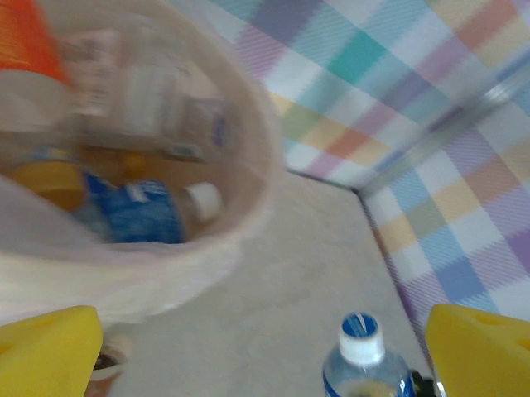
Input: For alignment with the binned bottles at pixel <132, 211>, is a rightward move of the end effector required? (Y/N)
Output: N.
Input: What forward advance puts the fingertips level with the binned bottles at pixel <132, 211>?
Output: About 12.2 cm.
